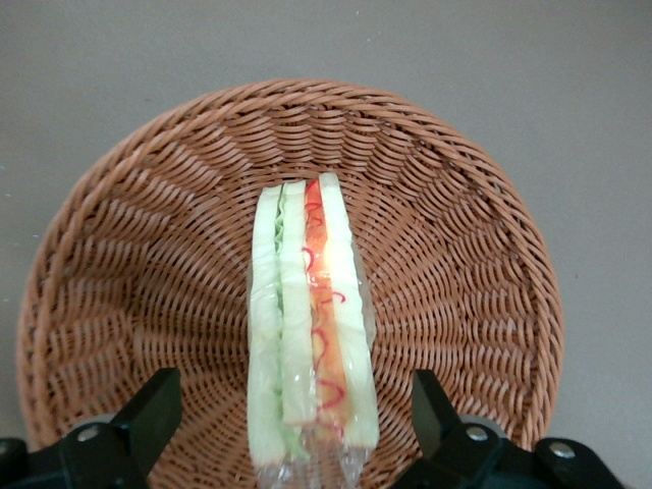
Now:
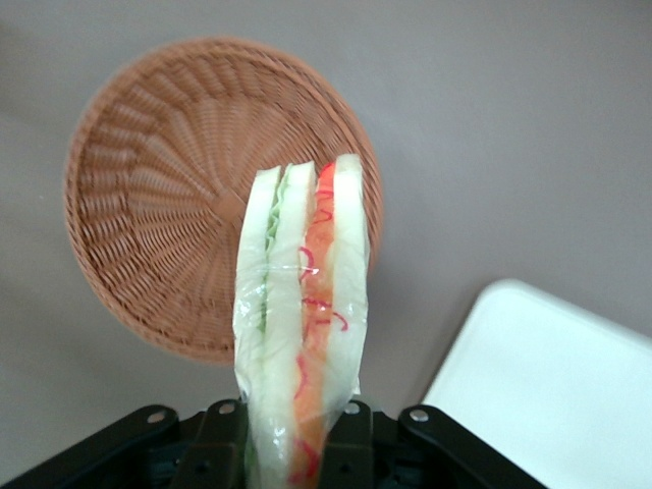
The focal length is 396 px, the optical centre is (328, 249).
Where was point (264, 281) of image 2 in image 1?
moved
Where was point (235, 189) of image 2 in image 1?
hidden
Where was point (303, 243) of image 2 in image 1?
moved
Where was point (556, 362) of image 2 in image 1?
out of view
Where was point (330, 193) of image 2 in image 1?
moved
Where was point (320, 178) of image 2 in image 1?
moved
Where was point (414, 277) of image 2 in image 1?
hidden
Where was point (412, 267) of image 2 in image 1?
hidden
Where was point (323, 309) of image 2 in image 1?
moved
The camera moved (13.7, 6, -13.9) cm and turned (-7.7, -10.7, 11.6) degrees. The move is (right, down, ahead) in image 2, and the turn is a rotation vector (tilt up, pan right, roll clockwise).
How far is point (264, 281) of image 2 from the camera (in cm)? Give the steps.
In image 1: it moved, so can't triangulate
Depth by eye ≈ 14.3 cm
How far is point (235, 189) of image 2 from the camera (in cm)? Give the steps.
In image 1: hidden, so can't triangulate
Depth by eye ≈ 39.4 cm
